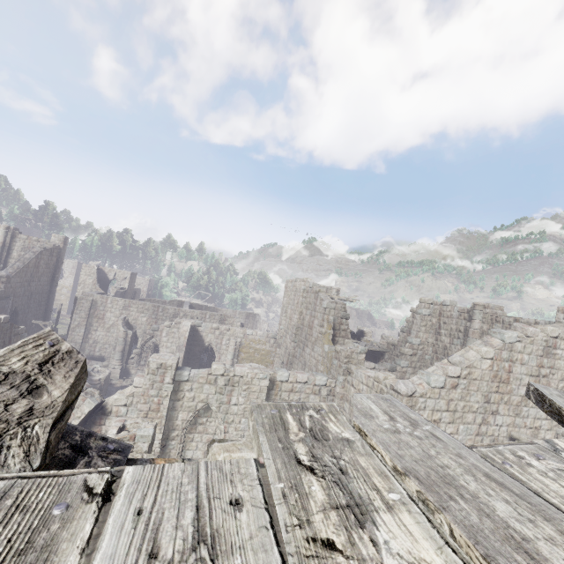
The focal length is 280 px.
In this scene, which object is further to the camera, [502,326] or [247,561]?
[502,326]

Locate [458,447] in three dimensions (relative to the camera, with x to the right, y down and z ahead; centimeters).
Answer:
(99, 92, 157)

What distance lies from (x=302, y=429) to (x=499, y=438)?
51.8 ft

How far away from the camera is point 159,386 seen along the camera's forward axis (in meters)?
13.3

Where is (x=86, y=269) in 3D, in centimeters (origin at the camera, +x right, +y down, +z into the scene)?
(-2801, -183, 4047)

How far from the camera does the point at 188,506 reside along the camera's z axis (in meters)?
1.02

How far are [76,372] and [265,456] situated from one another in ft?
3.68

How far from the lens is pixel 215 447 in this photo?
198 centimetres

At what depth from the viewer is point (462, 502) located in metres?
1.14

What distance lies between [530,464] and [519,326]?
1529 centimetres

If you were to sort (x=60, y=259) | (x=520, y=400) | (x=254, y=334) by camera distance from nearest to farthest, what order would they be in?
1. (x=520, y=400)
2. (x=254, y=334)
3. (x=60, y=259)

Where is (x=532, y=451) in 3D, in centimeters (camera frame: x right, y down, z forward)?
(148, 100, 167)

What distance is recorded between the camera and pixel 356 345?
1673 cm

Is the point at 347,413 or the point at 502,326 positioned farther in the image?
the point at 502,326

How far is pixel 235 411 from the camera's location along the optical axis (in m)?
14.5

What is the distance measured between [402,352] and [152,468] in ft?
78.5

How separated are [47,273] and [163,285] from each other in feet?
137

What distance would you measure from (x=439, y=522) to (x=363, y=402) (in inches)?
36.9

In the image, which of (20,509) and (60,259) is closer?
(20,509)

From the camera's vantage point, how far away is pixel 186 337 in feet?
82.4

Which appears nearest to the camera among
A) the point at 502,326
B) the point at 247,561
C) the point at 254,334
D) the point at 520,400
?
the point at 247,561

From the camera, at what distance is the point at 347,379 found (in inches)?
611

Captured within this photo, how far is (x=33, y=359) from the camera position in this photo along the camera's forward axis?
1462 mm
